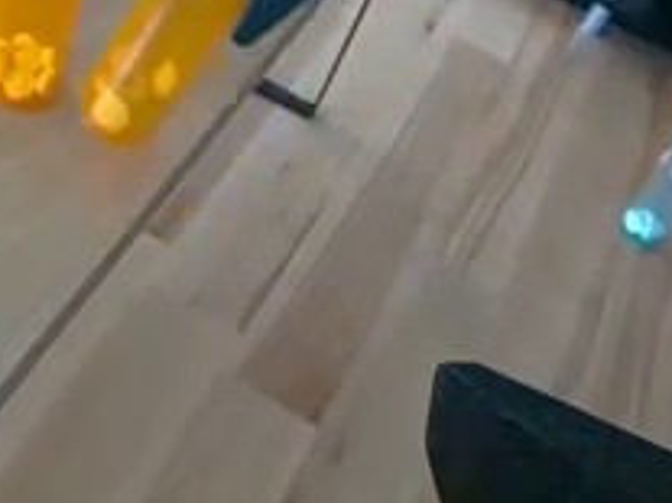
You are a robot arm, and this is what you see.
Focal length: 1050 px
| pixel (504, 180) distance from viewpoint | 562 millimeters |
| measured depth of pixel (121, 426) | 390 millimeters |
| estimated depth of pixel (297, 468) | 407 millimeters |
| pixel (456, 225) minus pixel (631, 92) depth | -121 millimeters |
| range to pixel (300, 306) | 460 millimeters |
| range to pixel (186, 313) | 436 millimeters |
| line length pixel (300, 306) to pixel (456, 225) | 104 millimeters |
